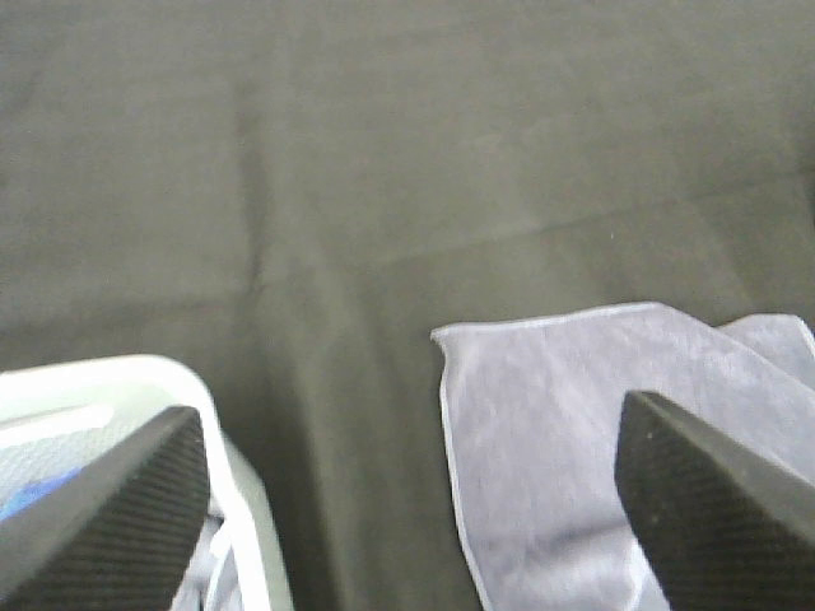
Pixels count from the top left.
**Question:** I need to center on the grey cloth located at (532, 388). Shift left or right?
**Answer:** Right.

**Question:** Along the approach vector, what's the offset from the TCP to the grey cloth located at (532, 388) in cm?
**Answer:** 35.2 centimeters.

